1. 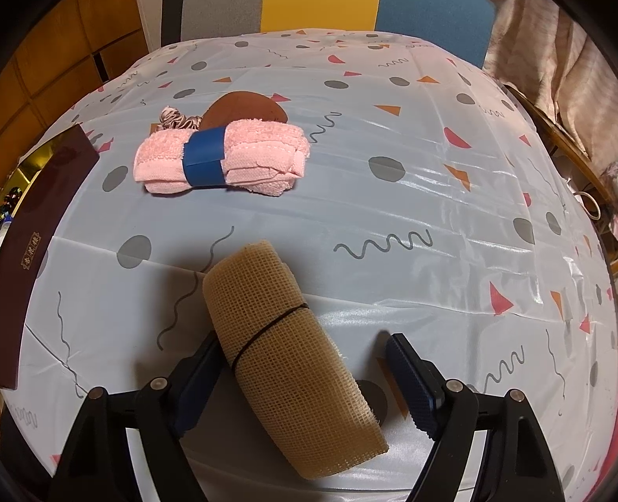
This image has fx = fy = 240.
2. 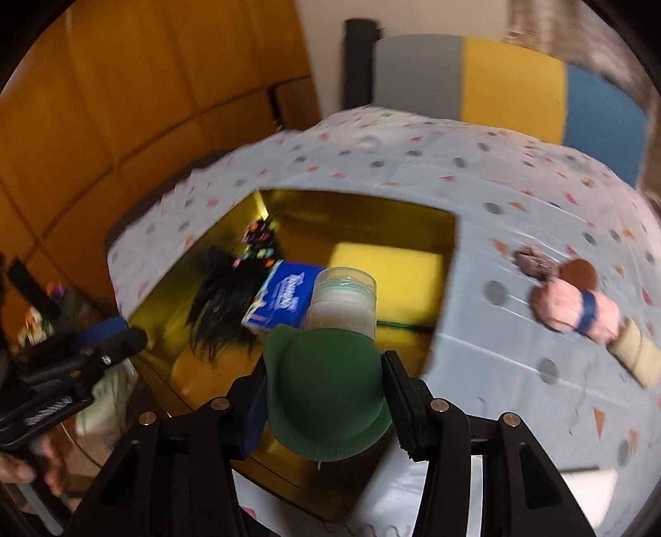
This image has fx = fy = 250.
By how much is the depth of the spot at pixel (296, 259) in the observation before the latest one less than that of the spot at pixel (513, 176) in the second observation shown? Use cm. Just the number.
24.4
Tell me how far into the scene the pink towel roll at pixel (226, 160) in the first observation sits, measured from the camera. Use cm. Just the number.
13.8
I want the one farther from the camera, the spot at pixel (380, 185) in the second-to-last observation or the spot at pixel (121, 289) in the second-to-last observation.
spot at pixel (380, 185) in the second-to-last observation
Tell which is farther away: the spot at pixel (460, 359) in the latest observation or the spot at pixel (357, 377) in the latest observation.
spot at pixel (460, 359) in the latest observation
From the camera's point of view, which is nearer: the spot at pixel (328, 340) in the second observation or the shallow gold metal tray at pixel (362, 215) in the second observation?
spot at pixel (328, 340) in the second observation
